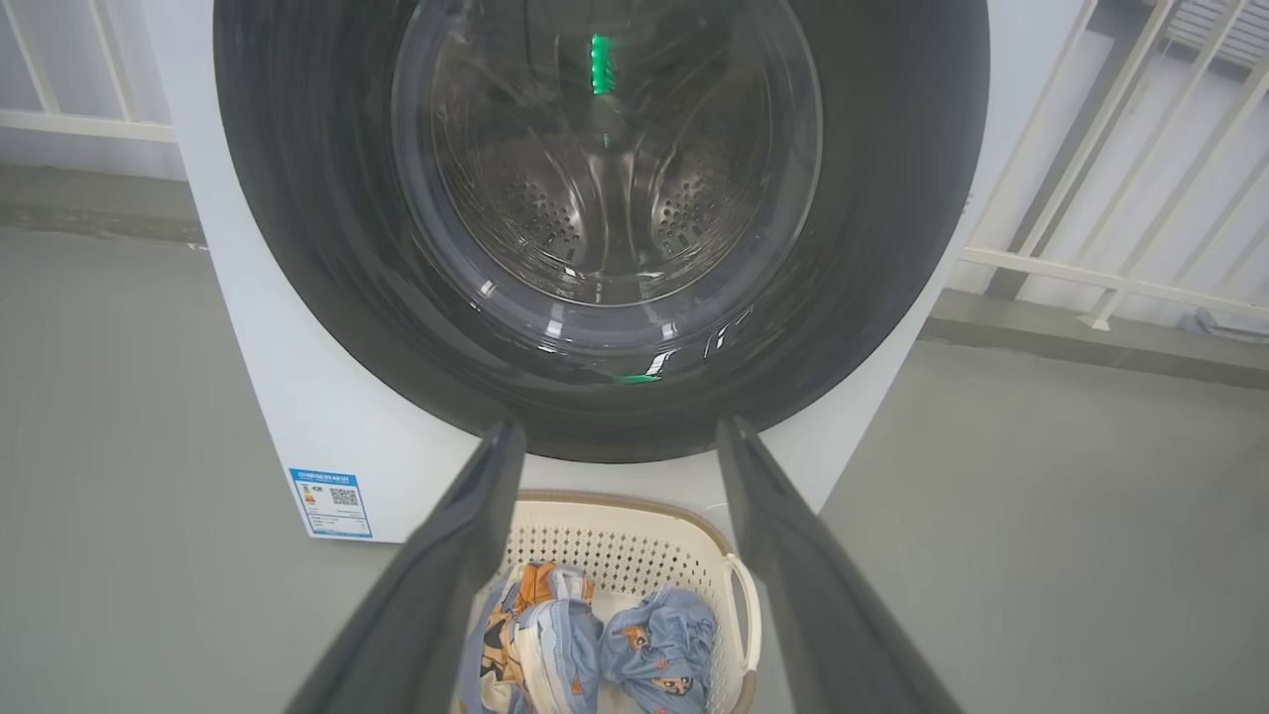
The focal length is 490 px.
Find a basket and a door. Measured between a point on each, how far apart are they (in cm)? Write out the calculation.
Basket: at (635, 535), depth ≈ 51.9 cm
Door: at (872, 249), depth ≈ 34.0 cm
Gap in the image plane ≈ 31.6 cm
Depth gap = 51.9 - 34.0 = 17.9 cm
Total distance = √(gap in the image plane² + depth gap²) = √(31.6² + 17.9²) = 36.3 cm
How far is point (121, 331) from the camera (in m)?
0.768
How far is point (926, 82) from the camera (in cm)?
28.4
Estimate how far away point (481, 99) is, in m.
0.340
